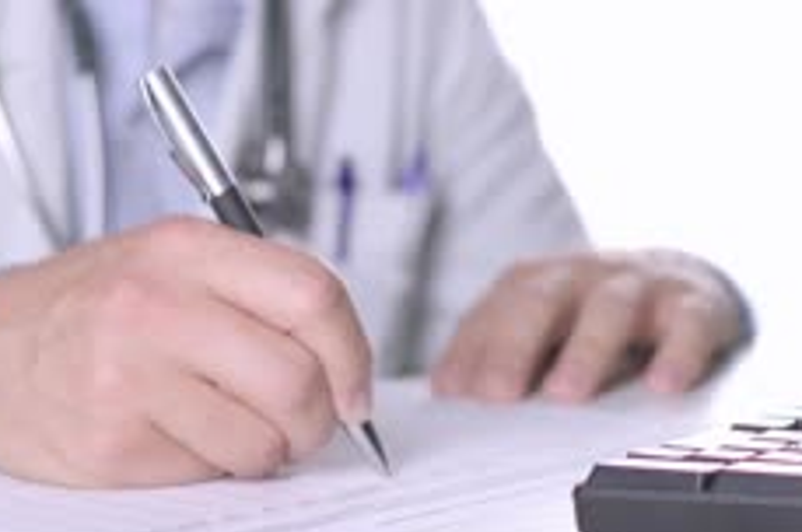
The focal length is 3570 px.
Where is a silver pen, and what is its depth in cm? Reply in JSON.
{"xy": [225, 197], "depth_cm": 110.5}
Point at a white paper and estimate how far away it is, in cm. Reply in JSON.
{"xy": [229, 509], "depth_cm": 100.1}
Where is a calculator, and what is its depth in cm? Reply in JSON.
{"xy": [800, 477], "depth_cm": 89.2}
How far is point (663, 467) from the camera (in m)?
0.913
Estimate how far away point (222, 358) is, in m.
1.036
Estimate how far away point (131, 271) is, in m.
1.064
